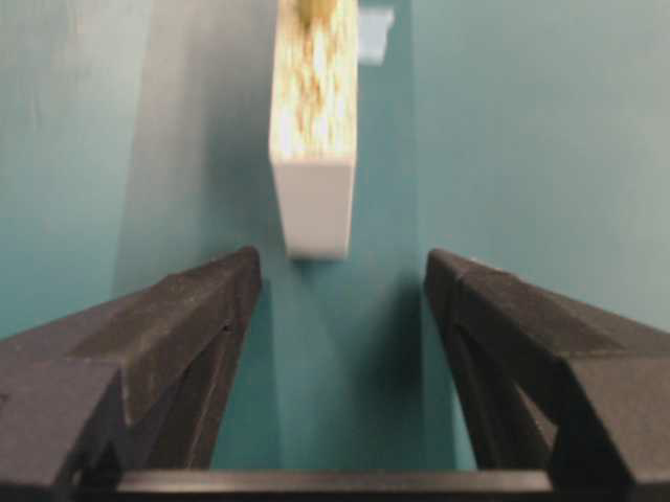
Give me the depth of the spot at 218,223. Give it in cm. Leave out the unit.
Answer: 16.3
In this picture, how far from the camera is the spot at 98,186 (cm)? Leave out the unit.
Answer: 16.7
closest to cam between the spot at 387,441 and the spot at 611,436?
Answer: spot at 611,436
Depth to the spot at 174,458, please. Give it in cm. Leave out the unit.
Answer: 11.8
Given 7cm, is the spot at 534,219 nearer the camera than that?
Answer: No
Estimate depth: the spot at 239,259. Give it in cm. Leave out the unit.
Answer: 14.5
